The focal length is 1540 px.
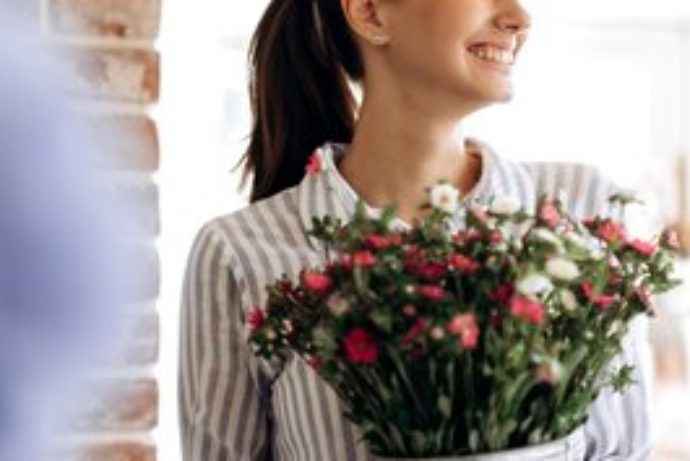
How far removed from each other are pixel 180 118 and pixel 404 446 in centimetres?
337

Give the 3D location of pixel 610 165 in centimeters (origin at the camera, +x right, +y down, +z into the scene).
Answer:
(80, -20, 462)

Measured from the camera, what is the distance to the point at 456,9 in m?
1.11

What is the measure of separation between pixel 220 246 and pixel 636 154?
3.63 m

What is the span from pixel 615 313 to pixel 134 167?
90cm

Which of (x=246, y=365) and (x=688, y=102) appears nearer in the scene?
(x=246, y=365)

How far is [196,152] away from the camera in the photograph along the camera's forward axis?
4.17 metres

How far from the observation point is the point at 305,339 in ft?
2.90

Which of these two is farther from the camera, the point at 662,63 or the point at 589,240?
the point at 662,63

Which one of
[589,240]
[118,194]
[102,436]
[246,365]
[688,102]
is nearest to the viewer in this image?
[118,194]

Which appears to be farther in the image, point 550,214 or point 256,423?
point 256,423

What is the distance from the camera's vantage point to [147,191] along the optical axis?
166cm

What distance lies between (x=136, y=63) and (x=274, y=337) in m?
0.83

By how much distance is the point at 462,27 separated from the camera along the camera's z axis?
1.10 m

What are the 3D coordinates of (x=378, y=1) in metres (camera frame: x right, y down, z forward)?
(0.03, -0.17, 1.16)

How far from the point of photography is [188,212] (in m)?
4.11

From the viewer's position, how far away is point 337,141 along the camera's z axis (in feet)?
4.20

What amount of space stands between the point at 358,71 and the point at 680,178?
11.5 ft

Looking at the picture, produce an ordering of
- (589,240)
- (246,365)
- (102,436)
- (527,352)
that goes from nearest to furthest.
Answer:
1. (527,352)
2. (589,240)
3. (246,365)
4. (102,436)

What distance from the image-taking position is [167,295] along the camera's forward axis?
4.00 m

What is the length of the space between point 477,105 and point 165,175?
2.96m

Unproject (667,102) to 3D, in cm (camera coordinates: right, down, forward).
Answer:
(99, -39, 469)

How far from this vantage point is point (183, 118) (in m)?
4.16
